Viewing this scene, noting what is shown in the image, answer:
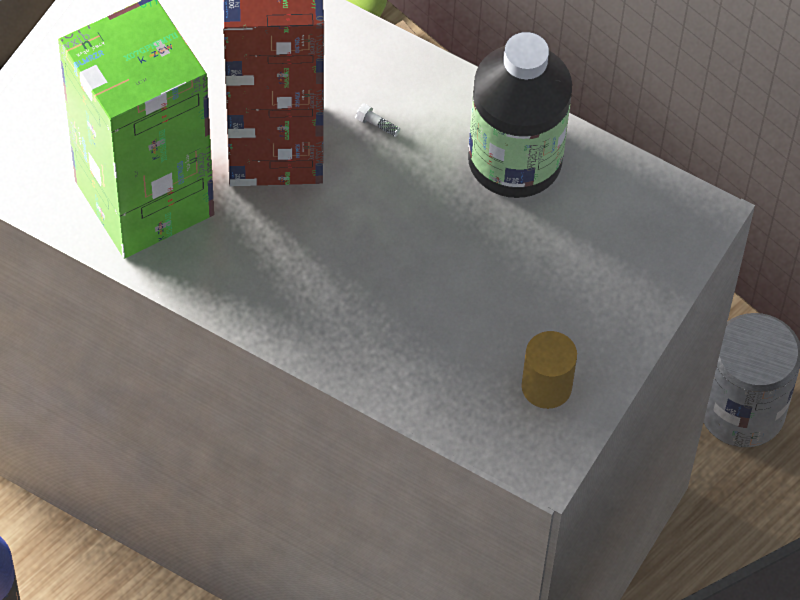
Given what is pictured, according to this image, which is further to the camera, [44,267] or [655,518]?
[655,518]

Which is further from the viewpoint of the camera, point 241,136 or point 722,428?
point 722,428

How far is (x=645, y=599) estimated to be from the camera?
2644 millimetres

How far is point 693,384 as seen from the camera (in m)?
2.44

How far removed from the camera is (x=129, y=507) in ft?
8.47

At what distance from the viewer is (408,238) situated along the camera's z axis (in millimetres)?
2271

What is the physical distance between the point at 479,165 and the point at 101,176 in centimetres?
27.3

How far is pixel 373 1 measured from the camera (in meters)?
2.87

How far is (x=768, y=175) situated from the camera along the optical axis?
3050 mm

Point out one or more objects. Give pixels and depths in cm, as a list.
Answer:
- box (274, 91): 218.2 cm

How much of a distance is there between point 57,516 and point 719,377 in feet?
1.84

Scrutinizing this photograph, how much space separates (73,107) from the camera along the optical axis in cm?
218.0

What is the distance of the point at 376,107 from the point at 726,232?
0.27 m

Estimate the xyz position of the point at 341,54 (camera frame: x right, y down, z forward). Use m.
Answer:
(-0.043, -0.180, 2.346)

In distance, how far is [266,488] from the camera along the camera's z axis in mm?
2398

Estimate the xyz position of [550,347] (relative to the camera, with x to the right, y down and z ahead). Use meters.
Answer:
(0.102, 0.032, 2.176)

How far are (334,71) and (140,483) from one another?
39.7 centimetres

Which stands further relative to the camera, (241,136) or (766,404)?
(766,404)
